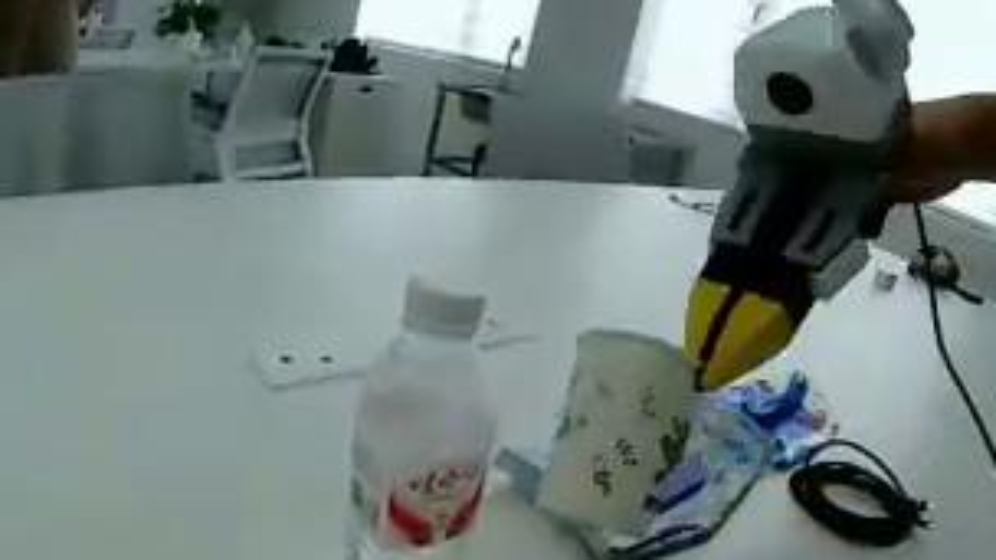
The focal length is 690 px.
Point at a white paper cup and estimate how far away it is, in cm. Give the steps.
Pixel: (627, 417)
Edge pixels: (596, 530), (647, 337)
Span in pixels = √((647 - 596)² + (530 - 337)²) = 200 px
True span ≈ 8.4 cm
Distance from the camera = focal length · true span / span in pixels = 690 · 8.4 / 200 = 29.0 cm
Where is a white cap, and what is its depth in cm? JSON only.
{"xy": [437, 312], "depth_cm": 26.1}
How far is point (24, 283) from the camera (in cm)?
51.8
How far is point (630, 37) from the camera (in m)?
2.958
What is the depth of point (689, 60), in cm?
285.4
